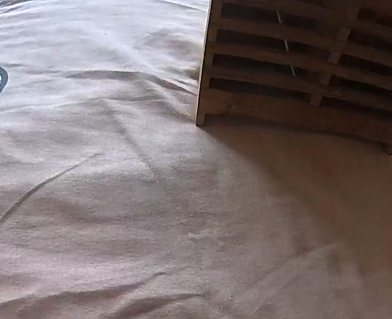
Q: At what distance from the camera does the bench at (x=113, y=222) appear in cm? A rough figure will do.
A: 17 centimeters
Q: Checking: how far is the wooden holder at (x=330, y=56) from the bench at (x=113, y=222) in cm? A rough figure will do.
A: 14 centimeters
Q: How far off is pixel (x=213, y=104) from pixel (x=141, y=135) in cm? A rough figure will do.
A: 5 centimeters
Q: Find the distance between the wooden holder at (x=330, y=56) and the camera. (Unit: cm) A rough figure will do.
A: 19 centimeters
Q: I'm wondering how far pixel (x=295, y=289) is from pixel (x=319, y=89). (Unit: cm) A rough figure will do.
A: 12 centimeters
